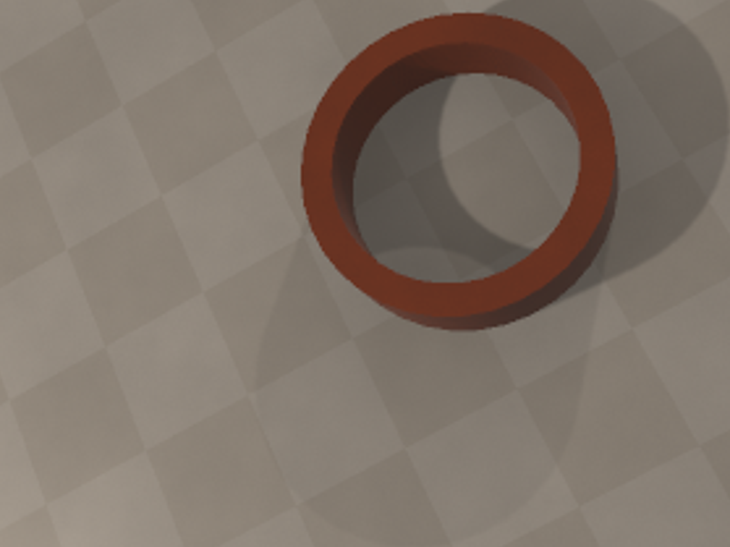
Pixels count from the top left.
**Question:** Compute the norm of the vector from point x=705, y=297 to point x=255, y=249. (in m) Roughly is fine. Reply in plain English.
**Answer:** Going straight from point x=705, y=297 to point x=255, y=249 covers 0.14 m.

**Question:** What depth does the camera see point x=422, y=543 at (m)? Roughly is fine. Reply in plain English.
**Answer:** Point x=422, y=543 is at a depth of 0.32 m.

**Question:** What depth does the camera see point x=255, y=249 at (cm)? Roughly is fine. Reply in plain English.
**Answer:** In camera coordinates, point x=255, y=249 has a depth of 36 cm.

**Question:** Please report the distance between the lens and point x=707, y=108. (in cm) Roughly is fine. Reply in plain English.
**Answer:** From where the picture was taken, point x=707, y=108 is about 33 cm away.

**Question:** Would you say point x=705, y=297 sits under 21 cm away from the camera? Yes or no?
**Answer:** no

